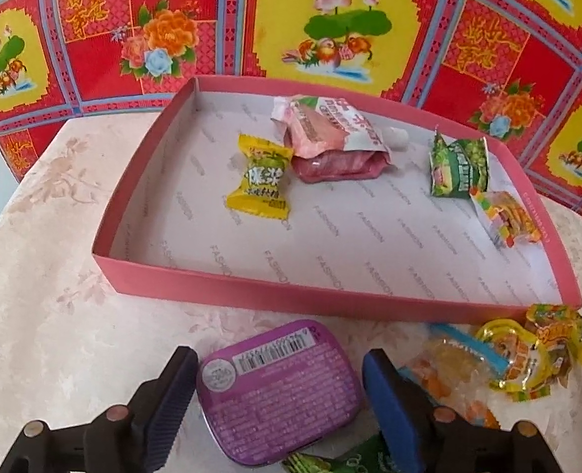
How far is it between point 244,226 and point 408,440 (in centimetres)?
12.7

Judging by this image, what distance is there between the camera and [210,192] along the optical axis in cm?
17.2

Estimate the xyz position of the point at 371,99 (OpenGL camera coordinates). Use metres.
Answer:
(0.065, 0.112, -0.223)

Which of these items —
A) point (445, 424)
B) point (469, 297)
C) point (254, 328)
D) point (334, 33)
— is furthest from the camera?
point (334, 33)

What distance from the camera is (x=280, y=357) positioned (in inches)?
4.19

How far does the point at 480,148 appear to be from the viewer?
0.21 meters

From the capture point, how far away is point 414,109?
8.89 inches

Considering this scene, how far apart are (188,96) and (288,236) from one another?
138mm

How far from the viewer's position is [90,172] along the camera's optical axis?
0.578ft

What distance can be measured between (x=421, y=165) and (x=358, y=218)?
0.304 feet

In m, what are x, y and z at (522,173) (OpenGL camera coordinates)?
(0.201, 0.062, -0.206)

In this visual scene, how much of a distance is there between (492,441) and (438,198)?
17.7 centimetres

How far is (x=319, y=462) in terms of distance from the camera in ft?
0.27

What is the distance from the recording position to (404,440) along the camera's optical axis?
0.07m

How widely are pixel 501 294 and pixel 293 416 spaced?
154 millimetres

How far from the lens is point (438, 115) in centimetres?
22.8

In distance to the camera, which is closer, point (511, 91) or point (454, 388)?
point (454, 388)

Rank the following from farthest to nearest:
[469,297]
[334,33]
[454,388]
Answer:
[334,33] → [469,297] → [454,388]

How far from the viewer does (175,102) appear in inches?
7.25

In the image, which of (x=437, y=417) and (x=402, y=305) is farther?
(x=402, y=305)

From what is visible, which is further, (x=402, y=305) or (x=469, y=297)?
(x=469, y=297)

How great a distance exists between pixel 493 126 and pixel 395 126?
0.10 metres

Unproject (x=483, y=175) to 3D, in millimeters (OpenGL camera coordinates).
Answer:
(147, 51, -199)
